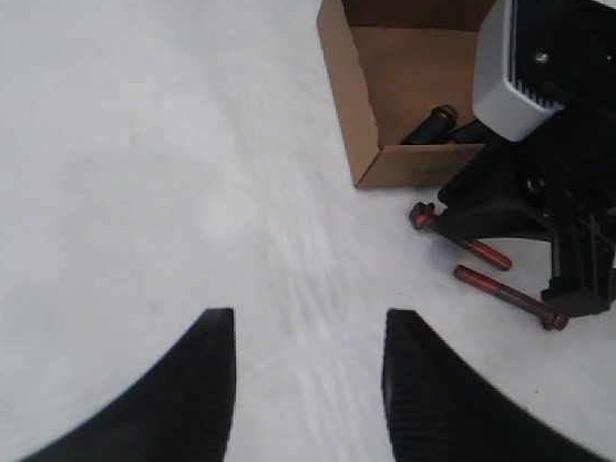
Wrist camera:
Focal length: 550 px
Measured from the camera, the surface at (181, 293) is 12.4 inches away.
Measured from the camera, the surface at (349, 71) is 14.3 inches away.
Measured from the camera, the surface at (316, 150) is 14.7 inches away.
